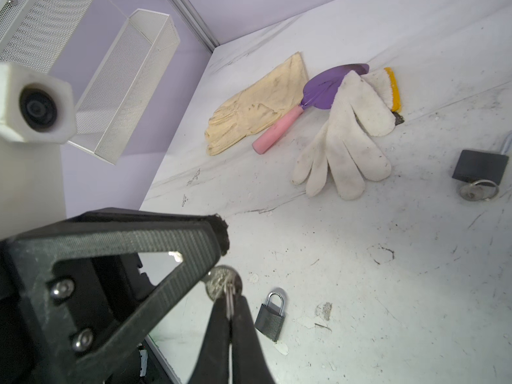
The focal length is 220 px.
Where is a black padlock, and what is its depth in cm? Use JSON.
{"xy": [269, 319], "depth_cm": 27.4}
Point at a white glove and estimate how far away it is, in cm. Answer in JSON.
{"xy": [341, 147], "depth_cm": 30.1}
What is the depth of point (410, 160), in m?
0.259
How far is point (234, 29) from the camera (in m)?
0.659
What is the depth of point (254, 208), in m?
0.370
